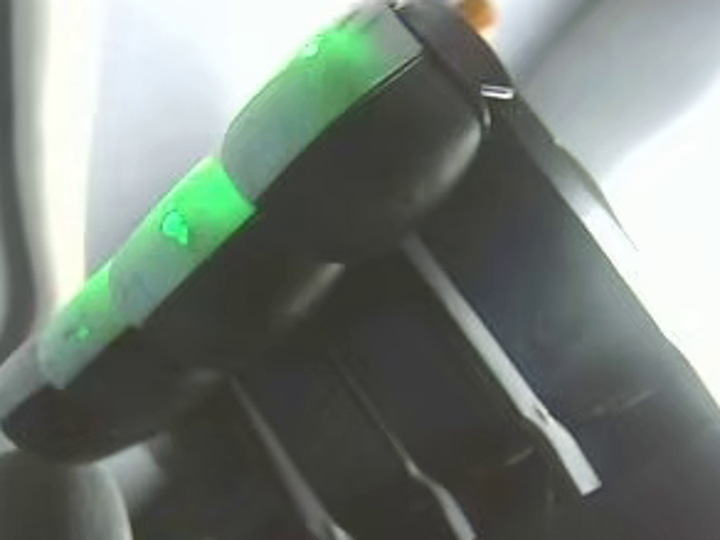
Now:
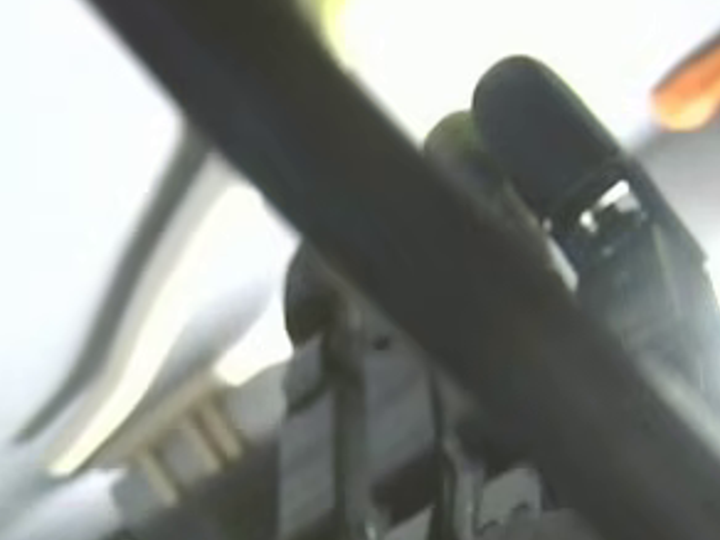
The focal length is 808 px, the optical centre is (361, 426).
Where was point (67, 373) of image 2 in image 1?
[0, 291]
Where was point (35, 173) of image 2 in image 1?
out of view
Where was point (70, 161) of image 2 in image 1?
out of view
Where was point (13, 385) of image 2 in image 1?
out of view
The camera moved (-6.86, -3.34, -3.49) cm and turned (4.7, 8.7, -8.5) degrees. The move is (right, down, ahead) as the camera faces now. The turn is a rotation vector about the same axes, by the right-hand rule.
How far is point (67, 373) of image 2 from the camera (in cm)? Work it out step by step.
Same point in image 1: (0, 291)
Lens distortion: small
With the camera's turn undone = (0, 291) rotated by (-4.7, -8.7, 8.5) degrees = (-131, 285)
Parallax in x = -131 - 67 = -198 px
Pixels from centre = -131 - 361 = -492 px
Depth = (focal length * move right - pixels from centre * move ahead) / parallax = (808 * (-6.86) - (-492) * (-3.49)) / (-198) = (-5542.88 - 1717.08) / (-198) = -7259.96 / (-198) = 36.7 cm
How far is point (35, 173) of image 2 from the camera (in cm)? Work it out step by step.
Same point in image 1: out of view, so can't triangulate
Depth by eye ~ 23.2 cm
